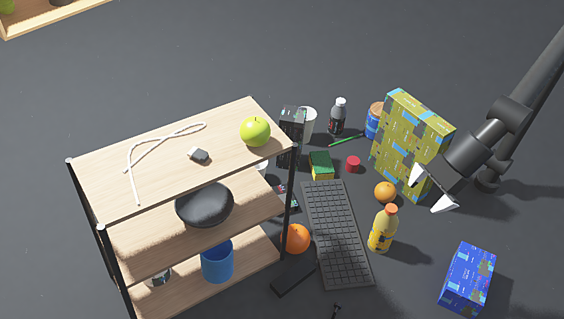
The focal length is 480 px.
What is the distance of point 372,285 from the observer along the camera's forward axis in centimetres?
121.6

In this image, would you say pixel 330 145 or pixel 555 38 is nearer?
pixel 555 38

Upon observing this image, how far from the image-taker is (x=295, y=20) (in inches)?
82.56

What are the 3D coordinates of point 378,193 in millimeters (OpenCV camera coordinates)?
(277, 97, 1388)

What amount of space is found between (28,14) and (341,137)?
139.6cm

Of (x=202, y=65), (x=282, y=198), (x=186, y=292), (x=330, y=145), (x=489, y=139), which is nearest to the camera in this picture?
(x=489, y=139)

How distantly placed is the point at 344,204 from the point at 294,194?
0.147 metres

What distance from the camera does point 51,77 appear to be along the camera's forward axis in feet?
5.662

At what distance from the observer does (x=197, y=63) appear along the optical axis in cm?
183.6

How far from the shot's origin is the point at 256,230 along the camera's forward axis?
4.292 ft

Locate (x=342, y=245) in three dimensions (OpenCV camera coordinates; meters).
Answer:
(0.163, 0.230, 1.286)

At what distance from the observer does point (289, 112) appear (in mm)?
1368

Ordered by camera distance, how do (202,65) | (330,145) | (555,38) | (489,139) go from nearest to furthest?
1. (489,139)
2. (555,38)
3. (330,145)
4. (202,65)

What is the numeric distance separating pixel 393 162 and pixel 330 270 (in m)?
0.392

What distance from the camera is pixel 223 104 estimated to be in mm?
1682

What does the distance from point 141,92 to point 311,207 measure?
76.1 cm

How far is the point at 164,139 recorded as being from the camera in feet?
3.097

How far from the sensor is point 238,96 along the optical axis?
5.633 feet

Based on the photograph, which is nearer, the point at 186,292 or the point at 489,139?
the point at 489,139

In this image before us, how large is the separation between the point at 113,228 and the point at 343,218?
24.33 inches

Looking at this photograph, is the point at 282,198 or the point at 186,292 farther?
the point at 282,198

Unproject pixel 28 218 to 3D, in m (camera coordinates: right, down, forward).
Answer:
(-0.686, 0.160, 1.305)

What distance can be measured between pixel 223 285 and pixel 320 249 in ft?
0.892
